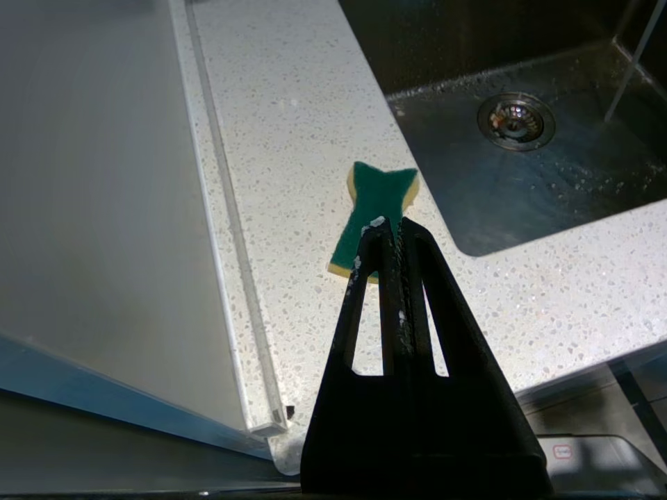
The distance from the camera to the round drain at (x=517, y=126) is 70 cm.
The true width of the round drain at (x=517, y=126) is 12 cm.
